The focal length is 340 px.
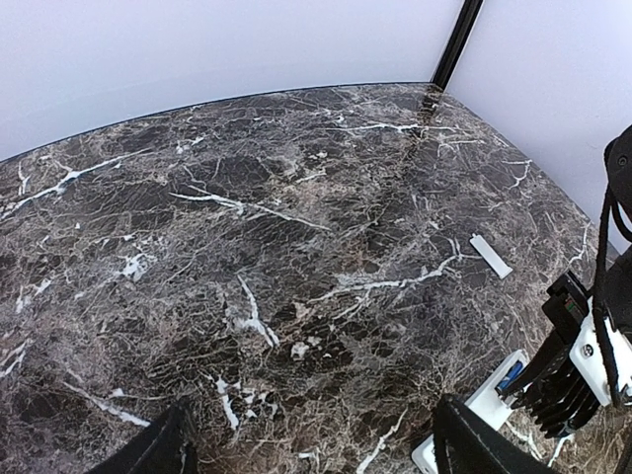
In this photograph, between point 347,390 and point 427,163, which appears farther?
point 427,163

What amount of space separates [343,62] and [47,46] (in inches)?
19.52

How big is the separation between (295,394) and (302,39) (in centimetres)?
51.8

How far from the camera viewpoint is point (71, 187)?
0.313 meters

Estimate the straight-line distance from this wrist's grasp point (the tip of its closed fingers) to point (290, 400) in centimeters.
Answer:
15.1

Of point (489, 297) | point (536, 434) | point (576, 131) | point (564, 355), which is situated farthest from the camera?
point (576, 131)

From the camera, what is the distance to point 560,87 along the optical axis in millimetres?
525

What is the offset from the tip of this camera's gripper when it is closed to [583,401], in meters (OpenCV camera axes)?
(0.121, 0.019, 0.011)

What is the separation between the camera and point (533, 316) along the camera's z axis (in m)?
0.319

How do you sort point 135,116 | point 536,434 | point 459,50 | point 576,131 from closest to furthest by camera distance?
point 536,434, point 135,116, point 576,131, point 459,50

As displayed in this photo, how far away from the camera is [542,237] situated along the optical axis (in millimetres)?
415

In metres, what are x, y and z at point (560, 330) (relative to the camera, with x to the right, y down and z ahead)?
(0.164, 0.059, 0.172)

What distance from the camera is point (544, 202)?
0.480 m

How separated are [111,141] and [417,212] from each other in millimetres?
392

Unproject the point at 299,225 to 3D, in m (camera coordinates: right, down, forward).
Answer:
(-0.008, -0.013, 0.338)

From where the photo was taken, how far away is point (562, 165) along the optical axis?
578 mm

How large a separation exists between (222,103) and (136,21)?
0.179 m

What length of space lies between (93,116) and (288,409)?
445mm

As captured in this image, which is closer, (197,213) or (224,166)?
(197,213)

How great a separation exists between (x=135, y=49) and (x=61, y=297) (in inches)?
12.90

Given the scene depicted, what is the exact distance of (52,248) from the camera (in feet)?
0.859

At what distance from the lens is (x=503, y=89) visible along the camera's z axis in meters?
0.643

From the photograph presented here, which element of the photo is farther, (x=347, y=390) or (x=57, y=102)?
(x=57, y=102)

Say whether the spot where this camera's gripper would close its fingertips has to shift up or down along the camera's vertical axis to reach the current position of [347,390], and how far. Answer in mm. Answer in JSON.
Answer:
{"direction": "down", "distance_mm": 62}

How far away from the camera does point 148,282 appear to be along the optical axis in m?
0.265

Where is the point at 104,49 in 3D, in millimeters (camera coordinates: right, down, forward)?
(-262, -243, 336)

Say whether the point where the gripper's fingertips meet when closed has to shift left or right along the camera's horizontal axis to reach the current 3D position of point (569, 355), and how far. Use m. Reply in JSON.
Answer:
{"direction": "right", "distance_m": 0.122}
